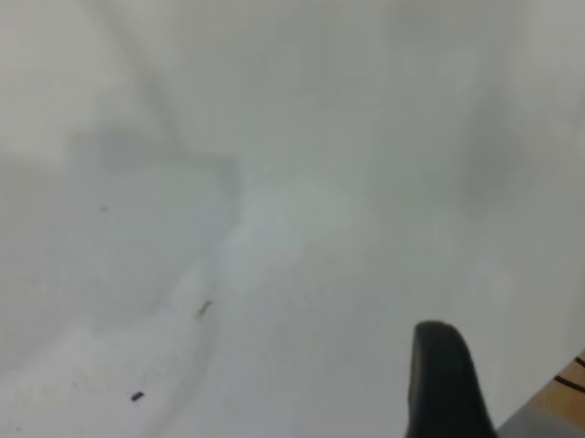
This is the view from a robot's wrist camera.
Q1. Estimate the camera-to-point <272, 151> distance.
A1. About 22.5 centimetres

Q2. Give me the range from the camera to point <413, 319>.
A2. About 29.2 centimetres

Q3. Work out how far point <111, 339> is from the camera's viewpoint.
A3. About 21.0 centimetres

